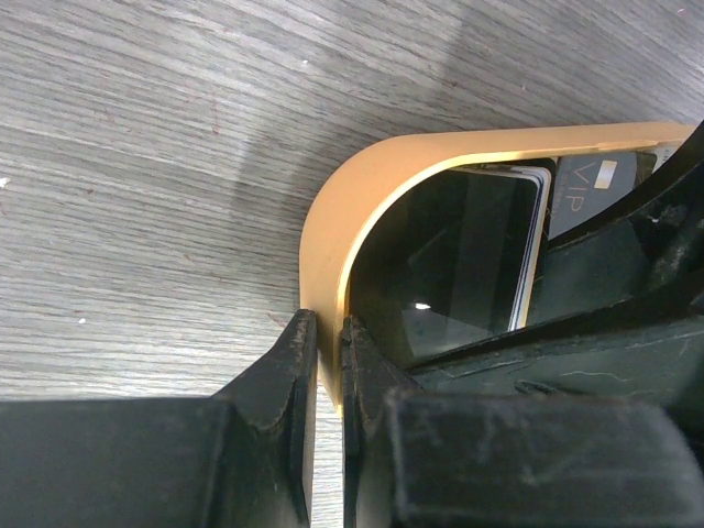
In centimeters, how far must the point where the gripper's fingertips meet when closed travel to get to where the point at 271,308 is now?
2.8

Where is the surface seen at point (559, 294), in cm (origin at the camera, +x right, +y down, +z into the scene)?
(6.9, 1.0, 16.0)

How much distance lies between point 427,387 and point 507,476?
10.4cm

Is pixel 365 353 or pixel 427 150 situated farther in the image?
pixel 427 150

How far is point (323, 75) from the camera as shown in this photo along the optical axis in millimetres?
143

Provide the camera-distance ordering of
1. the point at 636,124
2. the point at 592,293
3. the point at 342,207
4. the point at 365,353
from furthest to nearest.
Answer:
the point at 636,124, the point at 592,293, the point at 342,207, the point at 365,353

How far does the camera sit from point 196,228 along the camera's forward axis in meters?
0.14

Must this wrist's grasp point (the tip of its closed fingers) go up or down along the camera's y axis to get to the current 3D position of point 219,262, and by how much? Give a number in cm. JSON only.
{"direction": "up", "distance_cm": 1.9}

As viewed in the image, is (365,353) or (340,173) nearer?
(365,353)

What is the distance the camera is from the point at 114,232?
136 millimetres

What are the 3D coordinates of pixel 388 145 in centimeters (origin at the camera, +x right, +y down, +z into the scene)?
(1.1, -3.7, 15.0)

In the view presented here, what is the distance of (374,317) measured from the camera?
0.525 ft

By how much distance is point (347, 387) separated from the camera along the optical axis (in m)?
0.09

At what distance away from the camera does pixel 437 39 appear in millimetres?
154

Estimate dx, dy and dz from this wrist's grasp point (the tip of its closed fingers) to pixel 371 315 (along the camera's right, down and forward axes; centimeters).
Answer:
(1.4, -0.2, 1.0)

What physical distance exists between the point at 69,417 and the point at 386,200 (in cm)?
9.5

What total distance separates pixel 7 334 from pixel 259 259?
77mm

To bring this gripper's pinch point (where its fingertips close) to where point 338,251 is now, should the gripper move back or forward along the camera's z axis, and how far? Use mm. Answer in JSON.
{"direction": "back", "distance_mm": 23}

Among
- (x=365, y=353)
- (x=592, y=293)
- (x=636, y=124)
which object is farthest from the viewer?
(x=636, y=124)

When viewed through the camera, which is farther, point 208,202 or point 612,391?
point 208,202

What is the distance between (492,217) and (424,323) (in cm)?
4.2

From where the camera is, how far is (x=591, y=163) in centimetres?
16.4

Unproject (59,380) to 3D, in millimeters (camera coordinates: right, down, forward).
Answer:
(-92, 37, 146)

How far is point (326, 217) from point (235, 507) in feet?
0.36

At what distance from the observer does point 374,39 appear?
0.14m

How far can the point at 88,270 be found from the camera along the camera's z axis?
0.448 feet

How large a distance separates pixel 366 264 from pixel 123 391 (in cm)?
9.2
